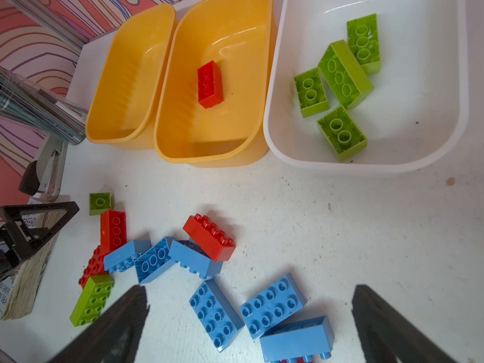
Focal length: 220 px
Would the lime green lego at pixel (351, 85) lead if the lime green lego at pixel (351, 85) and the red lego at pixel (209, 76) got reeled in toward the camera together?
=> Yes
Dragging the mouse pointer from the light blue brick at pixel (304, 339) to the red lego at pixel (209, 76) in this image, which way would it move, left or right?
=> Left
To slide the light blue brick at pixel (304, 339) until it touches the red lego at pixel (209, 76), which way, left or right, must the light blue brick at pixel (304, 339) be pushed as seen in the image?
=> Left
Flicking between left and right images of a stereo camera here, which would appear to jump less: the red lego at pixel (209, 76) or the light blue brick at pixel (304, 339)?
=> The red lego
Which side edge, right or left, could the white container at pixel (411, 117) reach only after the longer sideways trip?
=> Left
